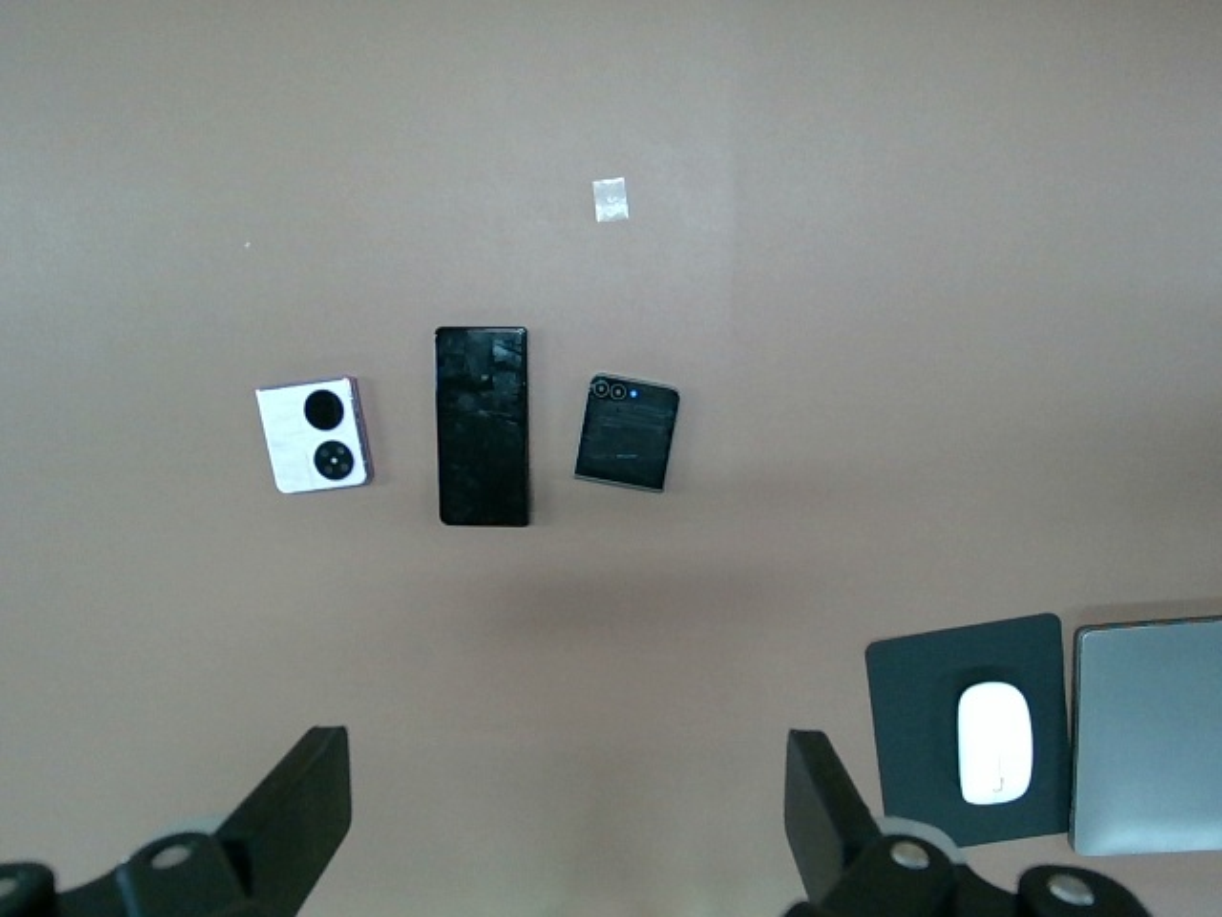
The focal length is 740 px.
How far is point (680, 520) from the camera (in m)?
0.598
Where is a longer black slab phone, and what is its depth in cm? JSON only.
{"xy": [482, 362], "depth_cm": 56.7}
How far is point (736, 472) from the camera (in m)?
0.590
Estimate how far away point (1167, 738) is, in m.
0.614
